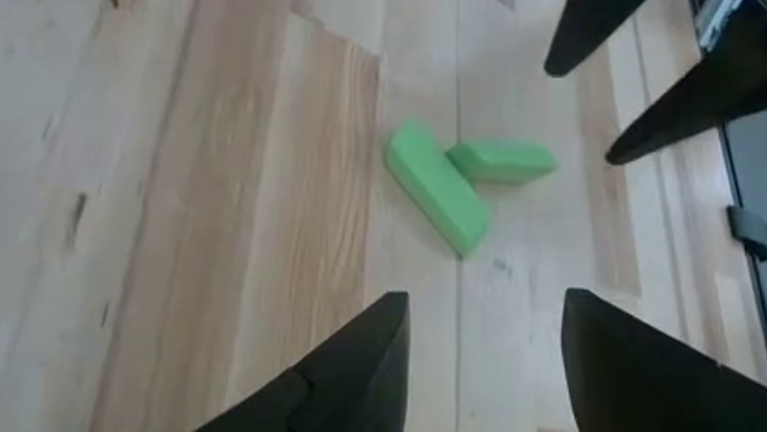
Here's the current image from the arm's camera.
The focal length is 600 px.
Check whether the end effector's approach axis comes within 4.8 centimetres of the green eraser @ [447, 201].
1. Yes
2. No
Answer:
1. Yes
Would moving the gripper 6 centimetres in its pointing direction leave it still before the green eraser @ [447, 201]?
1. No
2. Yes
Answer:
2. Yes
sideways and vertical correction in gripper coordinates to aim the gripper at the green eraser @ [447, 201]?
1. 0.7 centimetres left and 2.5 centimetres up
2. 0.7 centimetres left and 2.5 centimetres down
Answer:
2. 0.7 centimetres left and 2.5 centimetres down
